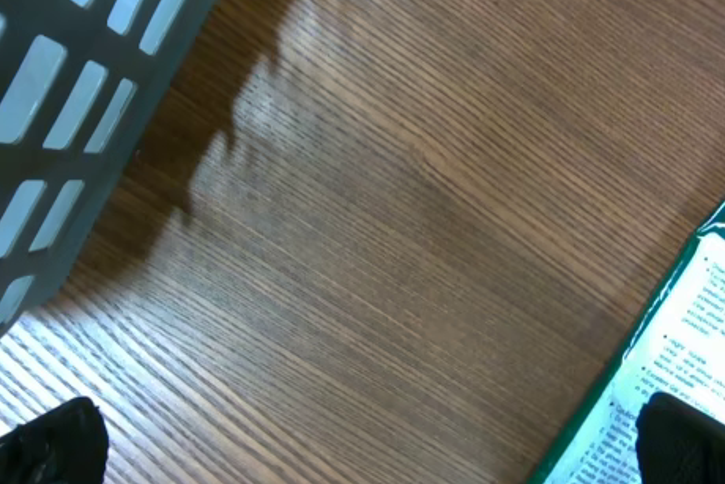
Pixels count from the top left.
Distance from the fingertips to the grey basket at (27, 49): 121 millimeters.
